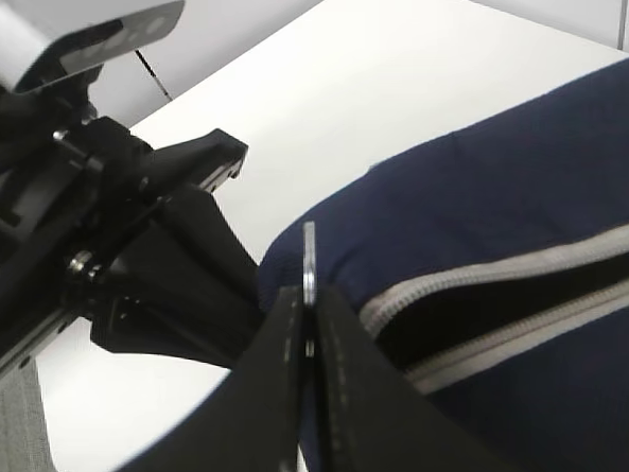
From the lens, the surface at <281, 169> is about 56.5cm away.
In this image, the depth of the surface at <471, 72> is roughly 54.8cm.
The surface at <302, 312> lies at roughly 10.3cm from the camera.
The distance of the surface at <55, 273> from the surface at <281, 169> is about 42.8cm.
Looking through the camera, the surface at <333, 18> is about 74.0cm away.
